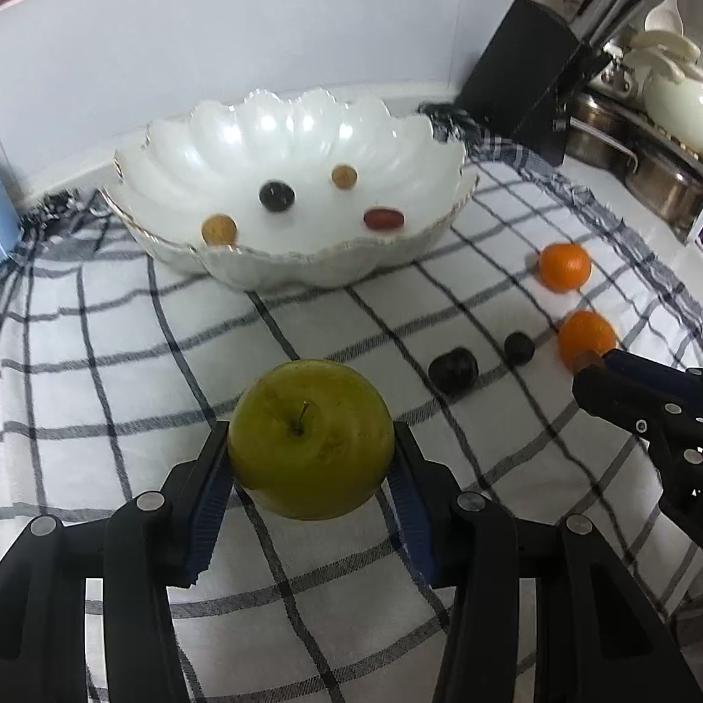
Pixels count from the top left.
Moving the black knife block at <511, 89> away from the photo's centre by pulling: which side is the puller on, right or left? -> right
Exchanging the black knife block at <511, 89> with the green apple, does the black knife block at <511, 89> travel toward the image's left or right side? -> left
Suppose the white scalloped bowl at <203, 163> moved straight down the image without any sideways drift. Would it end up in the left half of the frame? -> yes
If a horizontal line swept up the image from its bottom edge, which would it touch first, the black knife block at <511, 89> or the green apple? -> the green apple
